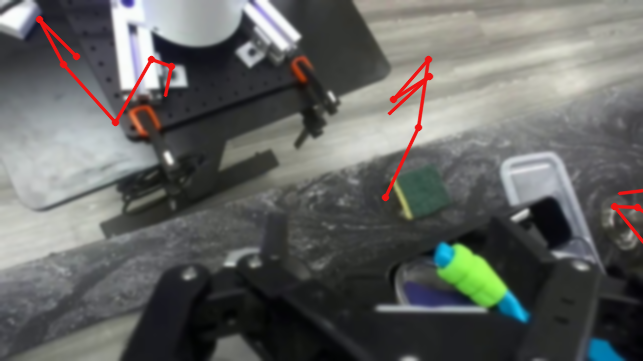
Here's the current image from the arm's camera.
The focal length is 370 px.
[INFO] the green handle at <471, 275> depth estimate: 33.0 cm
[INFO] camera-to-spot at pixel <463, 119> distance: 186.7 cm
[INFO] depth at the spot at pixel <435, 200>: 57.3 cm
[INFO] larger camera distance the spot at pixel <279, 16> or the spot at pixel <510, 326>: the spot at pixel <279, 16>
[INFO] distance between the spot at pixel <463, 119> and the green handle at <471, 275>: 169.4 cm
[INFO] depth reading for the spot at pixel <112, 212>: 117.6 cm
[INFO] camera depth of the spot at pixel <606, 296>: 11.1 cm
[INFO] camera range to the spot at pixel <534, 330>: 7.7 cm
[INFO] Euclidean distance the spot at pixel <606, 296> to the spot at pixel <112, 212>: 130.5 cm
